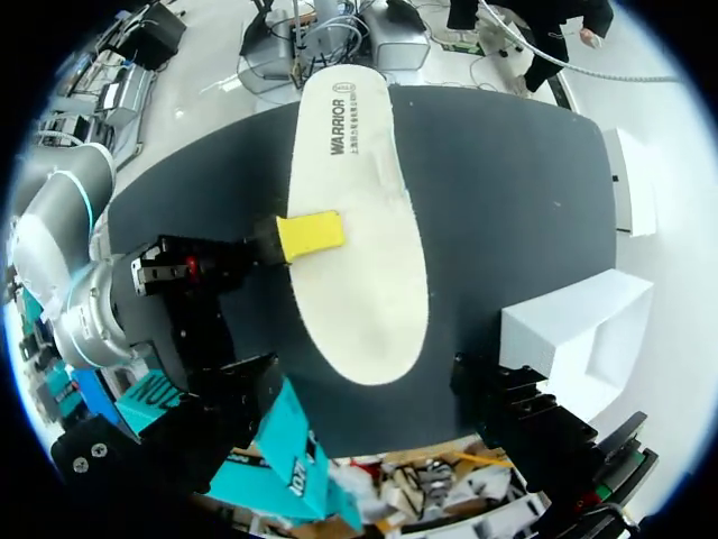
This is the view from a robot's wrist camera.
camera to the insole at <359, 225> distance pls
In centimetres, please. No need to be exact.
14cm
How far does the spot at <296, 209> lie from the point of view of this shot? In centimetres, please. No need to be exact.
14cm
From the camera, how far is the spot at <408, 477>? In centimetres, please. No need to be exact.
114cm
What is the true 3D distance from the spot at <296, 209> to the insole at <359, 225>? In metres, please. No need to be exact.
0.04m
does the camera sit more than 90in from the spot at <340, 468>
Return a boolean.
false
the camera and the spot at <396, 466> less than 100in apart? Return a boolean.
true
